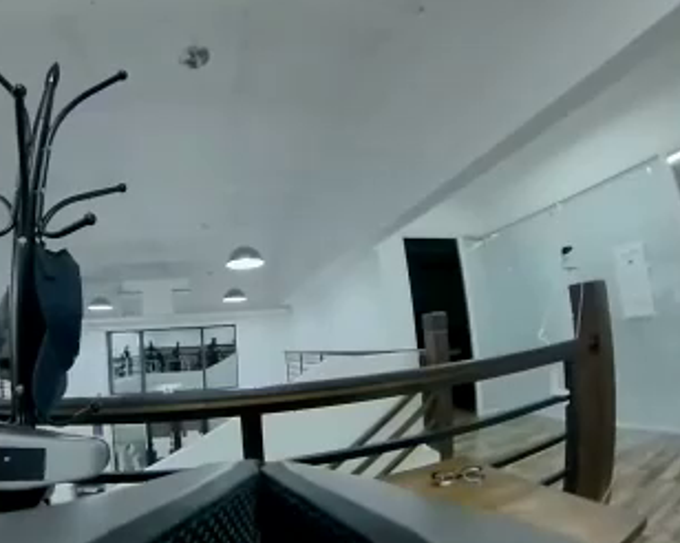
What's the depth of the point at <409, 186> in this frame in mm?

Approximately 2768 mm

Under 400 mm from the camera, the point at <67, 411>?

No

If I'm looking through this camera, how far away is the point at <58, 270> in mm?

Approximately 414 mm

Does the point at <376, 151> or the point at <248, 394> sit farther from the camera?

The point at <376, 151>

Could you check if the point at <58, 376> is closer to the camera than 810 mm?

Yes

